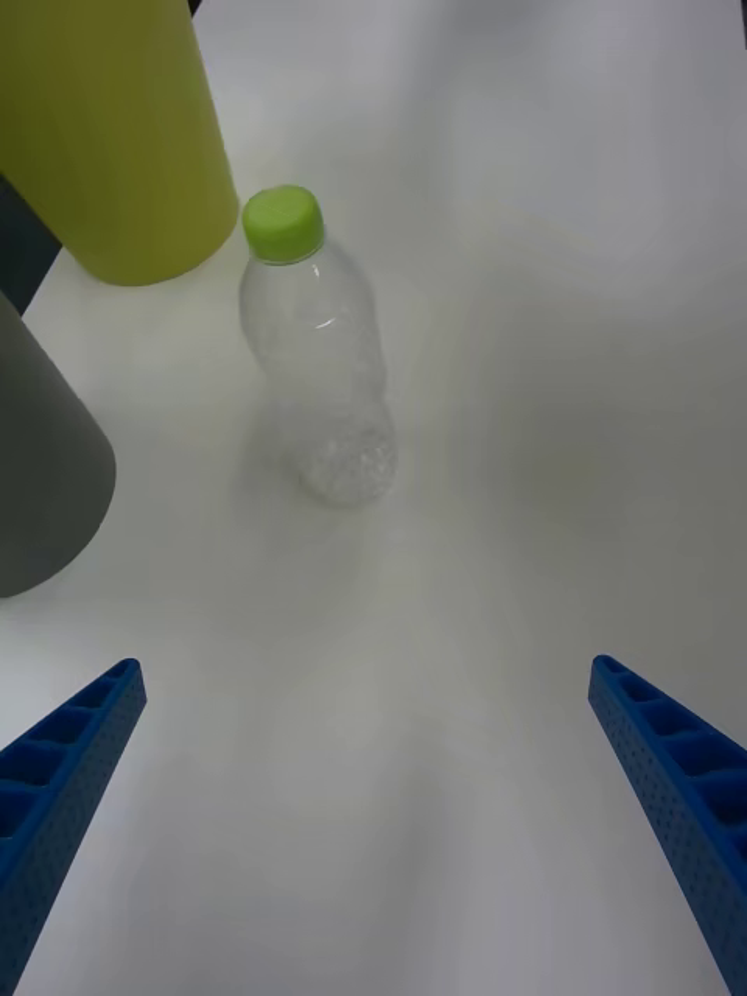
Query: Determine the physical width of the bottle. A rough figure will do.
Result: Approximately 6 centimeters.
Query: Which of the bottle and the green bin is the camera farther from?
Result: The green bin.
